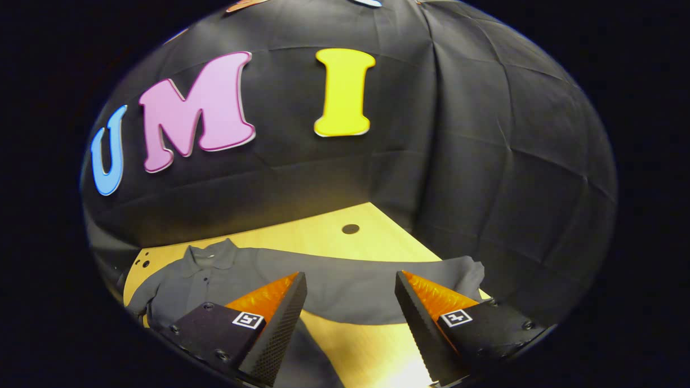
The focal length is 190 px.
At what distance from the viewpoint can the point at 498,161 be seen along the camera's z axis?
0.439 meters

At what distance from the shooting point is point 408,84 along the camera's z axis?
0.477 m

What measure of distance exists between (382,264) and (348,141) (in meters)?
0.393

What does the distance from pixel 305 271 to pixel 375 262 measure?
6.26 inches

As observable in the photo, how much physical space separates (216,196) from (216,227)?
5.66 inches

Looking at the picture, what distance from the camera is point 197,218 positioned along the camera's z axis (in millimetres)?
432

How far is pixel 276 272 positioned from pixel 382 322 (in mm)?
264

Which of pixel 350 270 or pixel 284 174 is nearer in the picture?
pixel 350 270

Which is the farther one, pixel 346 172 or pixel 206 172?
pixel 346 172

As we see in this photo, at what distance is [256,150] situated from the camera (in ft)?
1.361

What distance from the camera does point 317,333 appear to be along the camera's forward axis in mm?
206

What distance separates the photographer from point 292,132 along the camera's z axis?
0.433m

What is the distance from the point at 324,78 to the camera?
385 mm

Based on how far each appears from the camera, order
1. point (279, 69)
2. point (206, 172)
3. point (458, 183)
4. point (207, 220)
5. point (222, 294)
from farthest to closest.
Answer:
point (458, 183) > point (207, 220) > point (206, 172) > point (279, 69) > point (222, 294)

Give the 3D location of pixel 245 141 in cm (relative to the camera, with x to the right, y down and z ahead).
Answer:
(-24.9, -15.0, 38.6)

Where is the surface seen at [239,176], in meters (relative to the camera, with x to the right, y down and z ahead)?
(-0.287, -0.055, 0.431)

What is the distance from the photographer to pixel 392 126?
0.547 metres

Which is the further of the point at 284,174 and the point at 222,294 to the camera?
the point at 284,174

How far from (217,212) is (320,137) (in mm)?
410

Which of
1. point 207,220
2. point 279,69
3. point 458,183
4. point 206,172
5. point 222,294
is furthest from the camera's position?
point 458,183

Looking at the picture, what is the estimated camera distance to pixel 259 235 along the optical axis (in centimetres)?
52.3

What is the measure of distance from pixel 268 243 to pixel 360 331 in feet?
1.238

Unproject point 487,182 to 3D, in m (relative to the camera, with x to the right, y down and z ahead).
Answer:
(0.499, -0.048, 0.489)
